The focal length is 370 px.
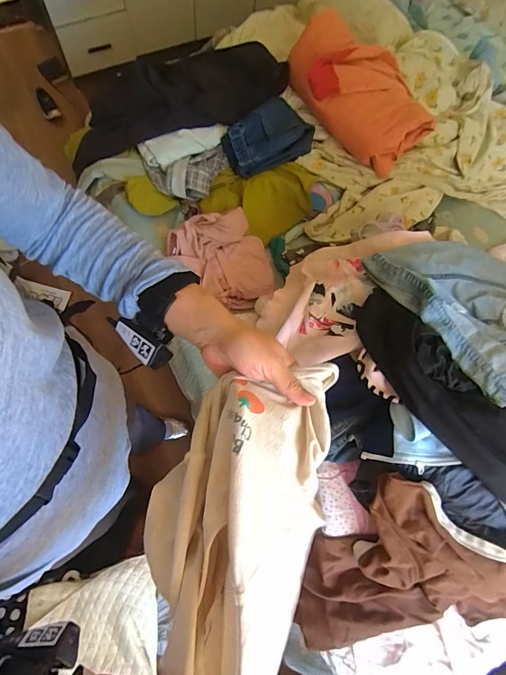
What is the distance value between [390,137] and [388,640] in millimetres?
1120

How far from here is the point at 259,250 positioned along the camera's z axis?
1003 millimetres

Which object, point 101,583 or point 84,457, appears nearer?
point 84,457

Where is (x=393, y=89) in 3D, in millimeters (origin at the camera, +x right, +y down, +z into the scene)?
(344, -614, 957)

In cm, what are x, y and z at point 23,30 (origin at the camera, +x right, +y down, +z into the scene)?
(-121.5, -161.3, 191.6)

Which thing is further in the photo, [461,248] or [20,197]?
[461,248]

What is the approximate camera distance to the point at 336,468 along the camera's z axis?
717 mm

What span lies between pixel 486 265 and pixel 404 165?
448 mm

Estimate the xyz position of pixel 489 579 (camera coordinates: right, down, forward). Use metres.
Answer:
(0.370, 0.382, 0.591)

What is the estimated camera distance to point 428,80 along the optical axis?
1057 millimetres

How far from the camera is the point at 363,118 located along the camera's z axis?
38.10 inches

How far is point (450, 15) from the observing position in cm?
146.9

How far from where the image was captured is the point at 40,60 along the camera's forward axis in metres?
1.875

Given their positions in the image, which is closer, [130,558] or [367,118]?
[130,558]

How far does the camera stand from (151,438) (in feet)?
4.311

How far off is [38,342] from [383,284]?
60.1 cm

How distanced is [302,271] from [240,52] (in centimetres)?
77.1

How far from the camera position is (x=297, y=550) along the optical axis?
1.132ft

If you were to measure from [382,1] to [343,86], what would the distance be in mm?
358

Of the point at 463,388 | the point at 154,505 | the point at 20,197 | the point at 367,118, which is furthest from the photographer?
the point at 367,118

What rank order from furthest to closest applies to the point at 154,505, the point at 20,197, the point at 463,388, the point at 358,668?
the point at 358,668, the point at 463,388, the point at 154,505, the point at 20,197

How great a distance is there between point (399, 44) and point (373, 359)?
973mm

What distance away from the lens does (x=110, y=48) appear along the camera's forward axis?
1.762 metres
